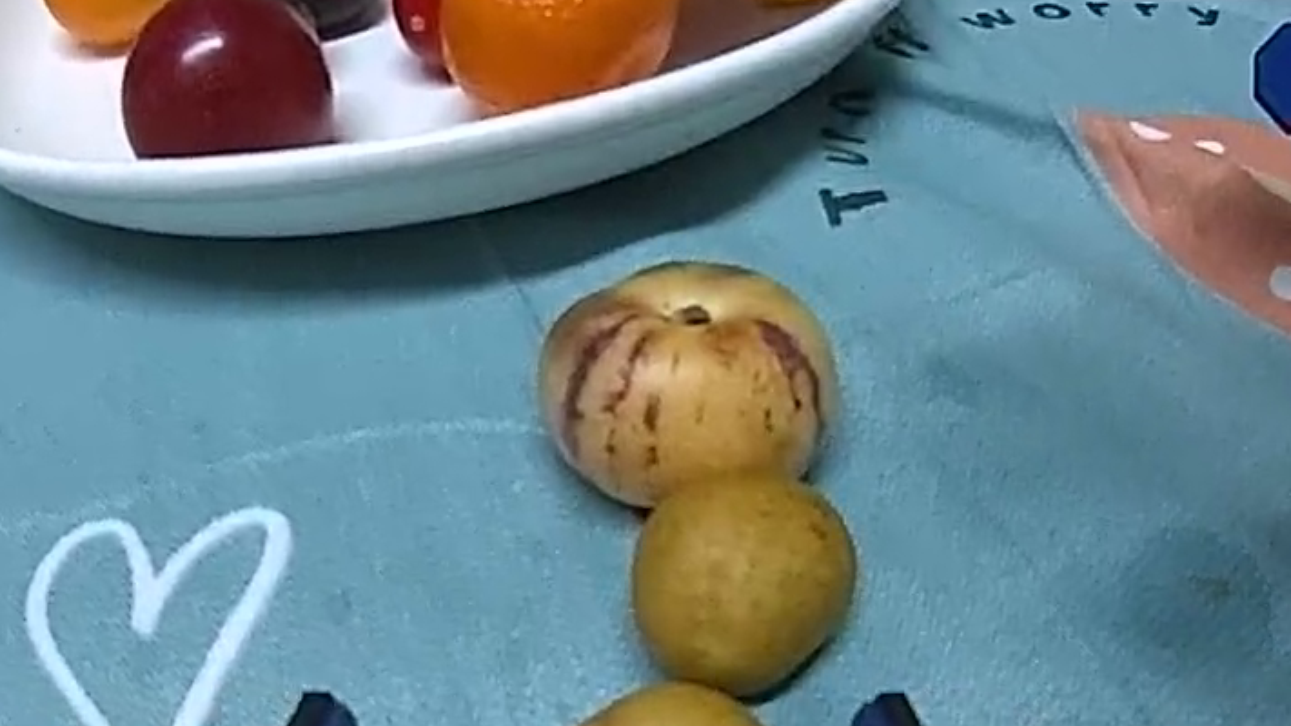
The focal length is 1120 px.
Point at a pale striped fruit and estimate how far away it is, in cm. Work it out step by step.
Position in the image: (687, 385)
Opposite edges: (542, 410), (830, 350)
Size in pixels = √((830 − 542)² + (410 − 350)²) = 294 px
True size ≈ 4.0 cm
Depth = focal length × true size / size in pixels = 1120 × 4.0 / 294 = 15.2 cm
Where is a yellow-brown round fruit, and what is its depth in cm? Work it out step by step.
Position in the image: (741, 585)
Opposite edges: (630, 587), (856, 587)
Size in pixels = 856 − 630 = 226 px
True size ≈ 2.8 cm
Depth = focal length × true size / size in pixels = 1120 × 2.8 / 226 = 13.9 cm
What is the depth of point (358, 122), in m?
0.225
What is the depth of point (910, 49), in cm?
24.6
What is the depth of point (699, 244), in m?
0.197
